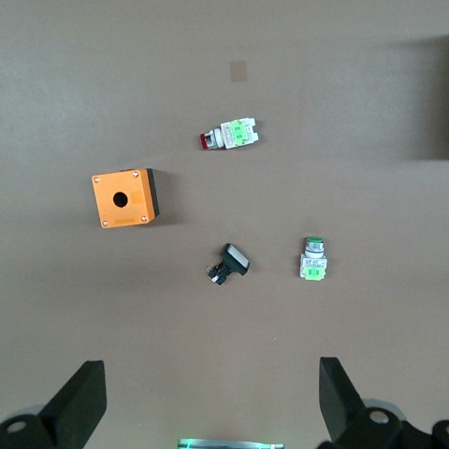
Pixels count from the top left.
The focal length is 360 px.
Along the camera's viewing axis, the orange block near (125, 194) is 51.2cm out.
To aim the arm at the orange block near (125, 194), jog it 14.8cm left and 8.0cm up.
